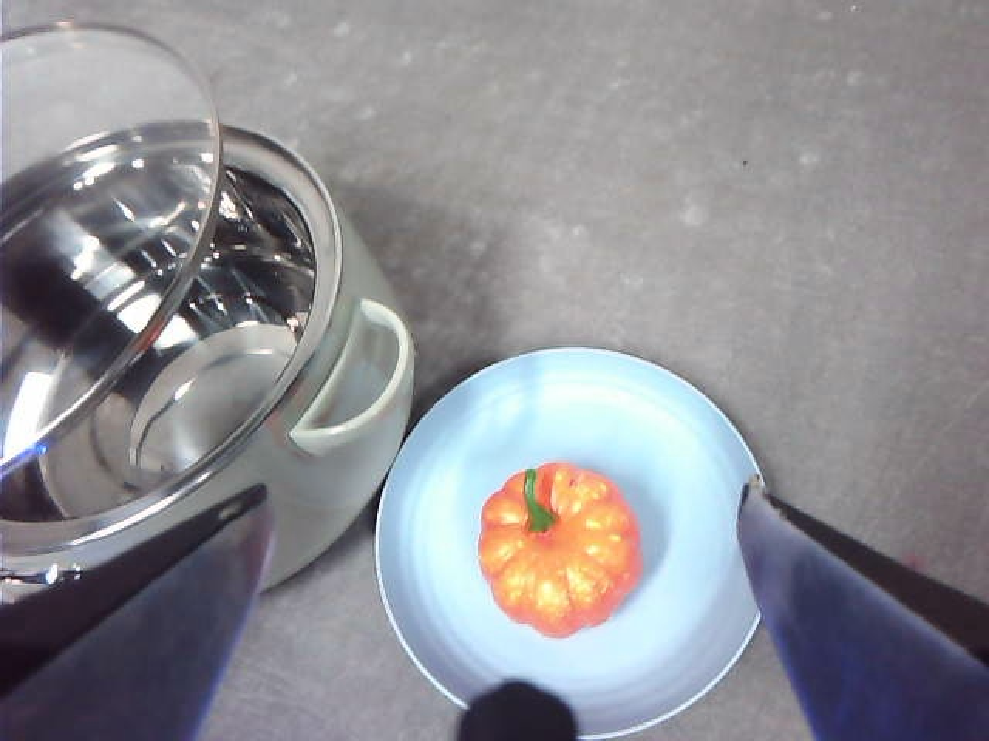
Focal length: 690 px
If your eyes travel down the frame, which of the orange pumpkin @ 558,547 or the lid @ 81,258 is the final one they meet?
the orange pumpkin
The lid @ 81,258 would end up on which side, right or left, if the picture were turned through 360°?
left
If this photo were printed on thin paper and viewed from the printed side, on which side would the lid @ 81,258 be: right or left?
left
